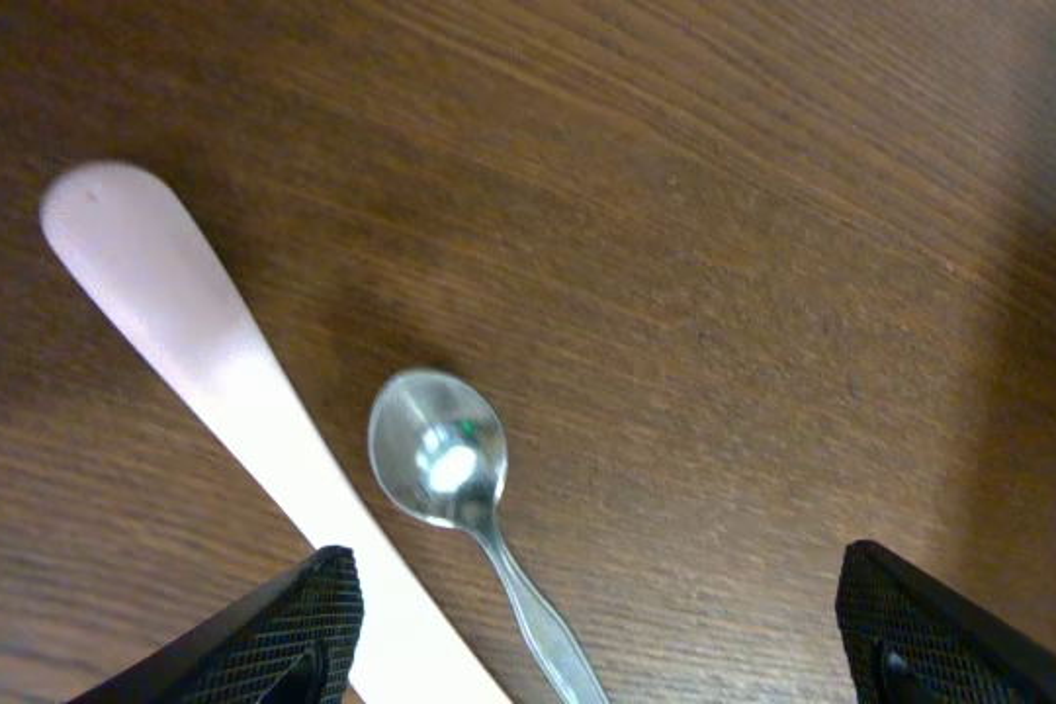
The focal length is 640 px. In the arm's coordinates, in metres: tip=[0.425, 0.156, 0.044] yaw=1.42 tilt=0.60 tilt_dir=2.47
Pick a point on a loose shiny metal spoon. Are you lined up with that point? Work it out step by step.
Loose shiny metal spoon: pixel (440, 454)
Spot straight below the gripper: (521, 510)
Offset right in the image ~ -0.018 m
Offset up in the image ~ 0.014 m
Image right, in the arm's axes = (cos(yaw), sin(yaw)) = (cos(1.42), sin(1.42)) = (0.150, 0.989)
Image up, in the arm's axes = (-sin(yaw), cos(yaw)) = (-0.989, 0.150)
Move = offset right * image right + offset up * image up = -0.018 * (0.150, 0.989) + 0.014 * (-0.989, 0.150) = (-0.017, -0.016) m
Goal = tip + move = (0.425, 0.156) + (-0.017, -0.016) = (0.408, 0.140) m
Length of the move = sqrt((-0.017)**2 + (-0.016)**2) = 0.023 m
Lined up (within 0.02 m)? 0.023 >= 0.02, so no
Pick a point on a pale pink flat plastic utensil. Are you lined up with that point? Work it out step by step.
Pale pink flat plastic utensil: pixel (192, 352)
Spot straight below the gripper: (521, 510)
Offset right in the image ~ -0.067 m
Offset up in the image ~ 0.034 m
Image right, in the arm's axes = (cos(yaw), sin(yaw)) = (cos(1.42), sin(1.42)) = (0.150, 0.989)
Image up, in the arm's axes = (-sin(yaw), cos(yaw)) = (-0.989, 0.150)
Move = offset right * image right + offset up * image up = -0.067 * (0.150, 0.989) + 0.034 * (-0.989, 0.150) = (-0.044, -0.061) m
Goal = tip + move = (0.425, 0.156) + (-0.044, -0.061) = (0.381, 0.095) m
Length of the move = sqrt((-0.044)**2 + (-0.061)**2) = 0.075 m
Lined up (within 0.02 m)? 0.075 >= 0.02, so no
